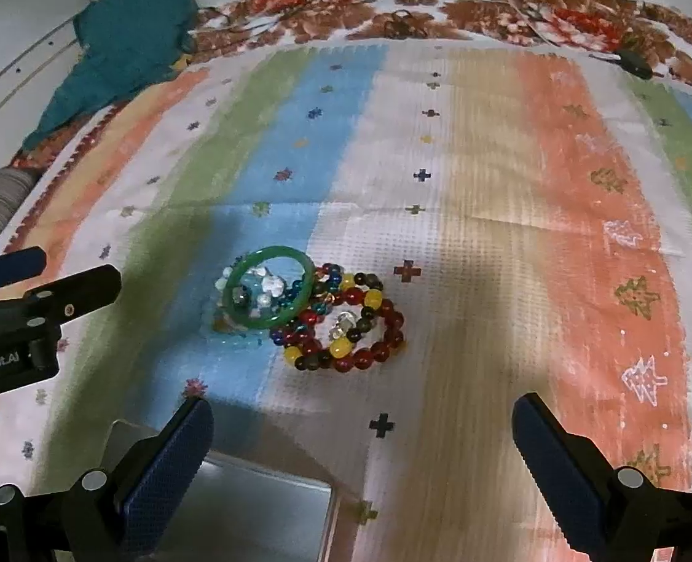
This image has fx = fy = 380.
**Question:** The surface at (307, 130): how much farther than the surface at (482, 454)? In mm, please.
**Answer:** 220 millimeters.

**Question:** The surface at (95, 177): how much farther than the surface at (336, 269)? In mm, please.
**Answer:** 191 millimeters.

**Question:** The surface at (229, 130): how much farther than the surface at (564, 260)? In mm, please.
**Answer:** 195 millimeters.

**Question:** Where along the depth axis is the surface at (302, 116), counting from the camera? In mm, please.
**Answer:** 439 millimeters.

